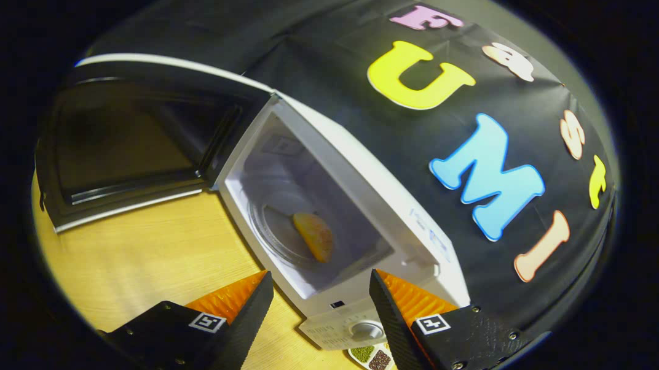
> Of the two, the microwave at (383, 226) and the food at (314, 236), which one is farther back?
the food
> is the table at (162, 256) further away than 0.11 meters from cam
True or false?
true
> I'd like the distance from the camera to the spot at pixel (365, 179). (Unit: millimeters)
~206 millimeters
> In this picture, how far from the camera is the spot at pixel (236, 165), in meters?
~0.330 meters
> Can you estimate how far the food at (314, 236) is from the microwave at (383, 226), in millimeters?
~173 millimeters
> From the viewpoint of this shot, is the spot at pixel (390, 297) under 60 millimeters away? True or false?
false
